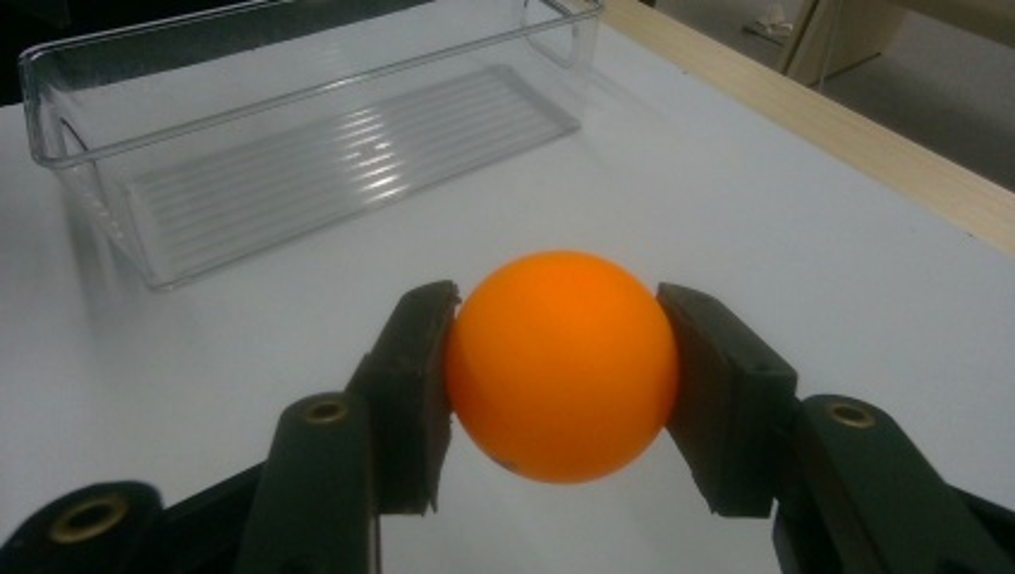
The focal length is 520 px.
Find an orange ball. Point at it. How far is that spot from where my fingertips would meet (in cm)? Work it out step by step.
Where the fingertips would meet: pixel (547, 317), depth ~ 11.2 cm
Orange ball: pixel (561, 343), depth ~ 7.5 cm
Ahead = object depth - fingertip depth = 7.5 - 11.2 = -3.7 cm
Right of the fingertips ~ -0.1 cm
Down from the fingertips ~ 0.2 cm
Distance = sqrt(ahead**2 + right**2 + down**2) = sqrt((-3.7)**2 + (-0.1)**2 + 0.2**2) = 3.7 cm
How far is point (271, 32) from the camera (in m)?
0.28
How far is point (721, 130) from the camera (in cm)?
32.6
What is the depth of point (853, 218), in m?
0.28
